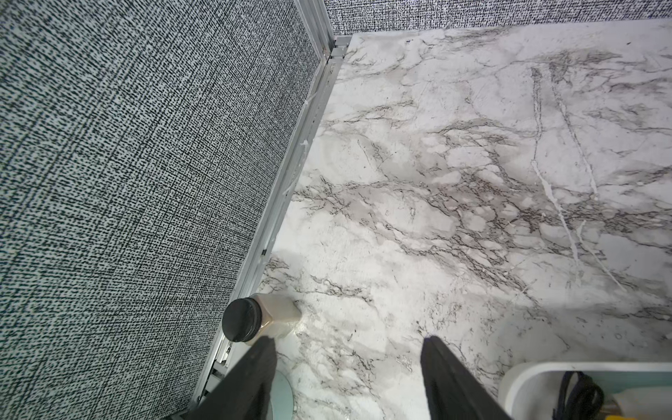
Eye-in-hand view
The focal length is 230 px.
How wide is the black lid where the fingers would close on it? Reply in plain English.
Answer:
42 mm, roughly.
